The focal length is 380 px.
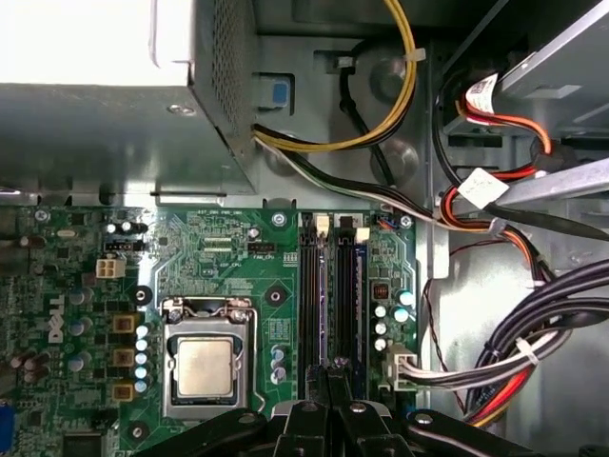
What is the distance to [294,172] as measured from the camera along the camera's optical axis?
226mm

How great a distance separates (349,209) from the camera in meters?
0.22

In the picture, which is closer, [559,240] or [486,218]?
[559,240]

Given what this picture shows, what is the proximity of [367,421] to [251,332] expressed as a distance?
0.394 feet

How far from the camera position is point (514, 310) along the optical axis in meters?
0.17

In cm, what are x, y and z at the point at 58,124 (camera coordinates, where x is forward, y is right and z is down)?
(9.7, -6.4, -2.8)

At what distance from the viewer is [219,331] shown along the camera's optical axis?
0.673 ft

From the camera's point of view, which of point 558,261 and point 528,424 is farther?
point 528,424

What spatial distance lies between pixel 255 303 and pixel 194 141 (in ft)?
0.39

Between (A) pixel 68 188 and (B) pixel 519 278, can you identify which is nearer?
(A) pixel 68 188

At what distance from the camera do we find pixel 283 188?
8.88 inches

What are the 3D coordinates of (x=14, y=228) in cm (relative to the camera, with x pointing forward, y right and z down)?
(20.8, -16.1, -0.3)

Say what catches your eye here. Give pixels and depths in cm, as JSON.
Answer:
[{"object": "metal power supply", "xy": [106, 133], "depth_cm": 10.5}, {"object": "processor socket", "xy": [205, 367], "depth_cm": 20.3}, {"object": "green motherboard", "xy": [219, 247], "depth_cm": 21.3}]

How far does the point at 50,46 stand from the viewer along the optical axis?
73 mm

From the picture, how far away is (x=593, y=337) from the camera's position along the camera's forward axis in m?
0.24

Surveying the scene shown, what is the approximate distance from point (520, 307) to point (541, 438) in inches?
4.88

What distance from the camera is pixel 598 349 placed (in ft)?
0.78

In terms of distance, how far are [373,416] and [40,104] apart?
11.2cm
